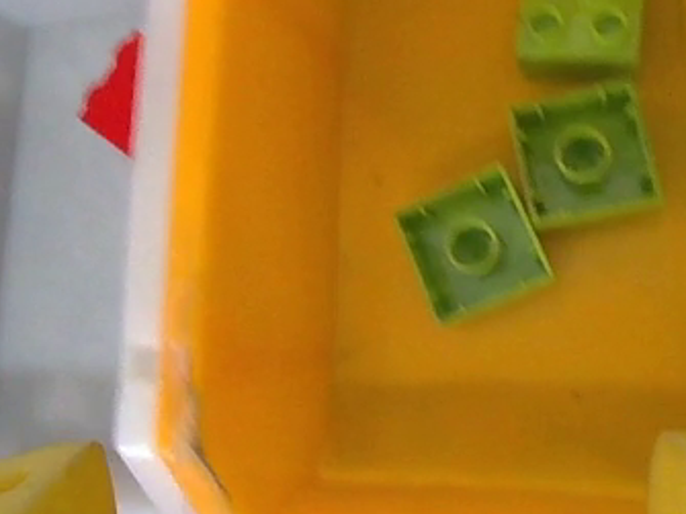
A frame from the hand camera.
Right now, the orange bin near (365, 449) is 5.2 inches from the gripper tips.
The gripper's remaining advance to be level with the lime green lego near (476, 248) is 4.2 inches.
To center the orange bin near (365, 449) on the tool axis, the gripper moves 0.1 inches to the left and 3.6 inches down.
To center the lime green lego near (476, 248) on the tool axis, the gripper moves 1.0 inches to the right and 1.3 inches down.
